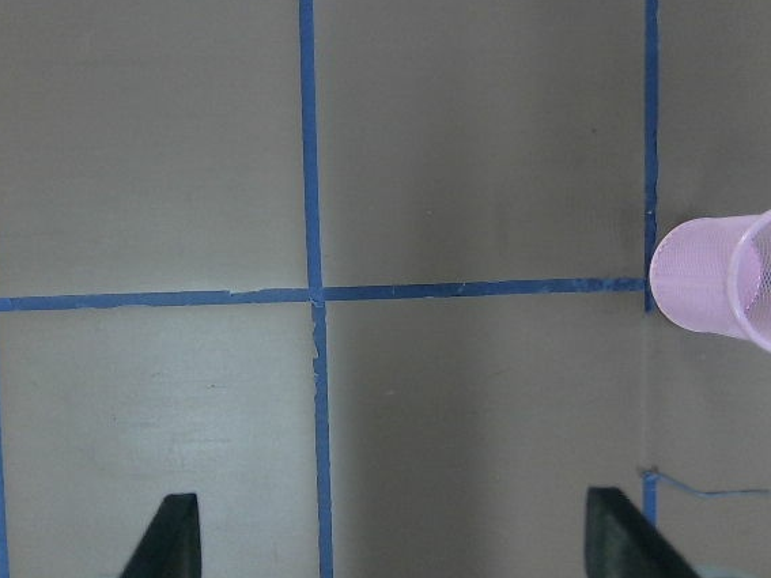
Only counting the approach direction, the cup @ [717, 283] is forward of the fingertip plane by 22.0 cm.
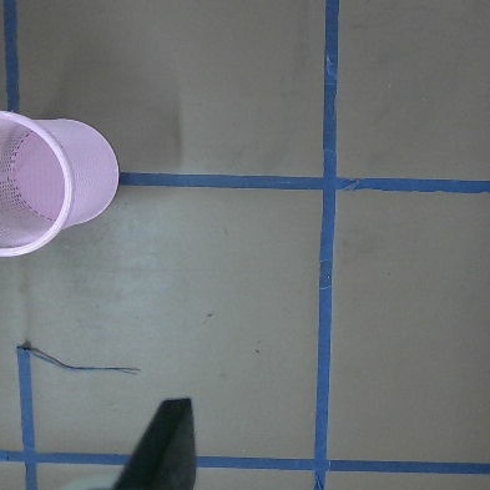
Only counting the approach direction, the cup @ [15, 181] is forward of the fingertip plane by 29.4 cm.
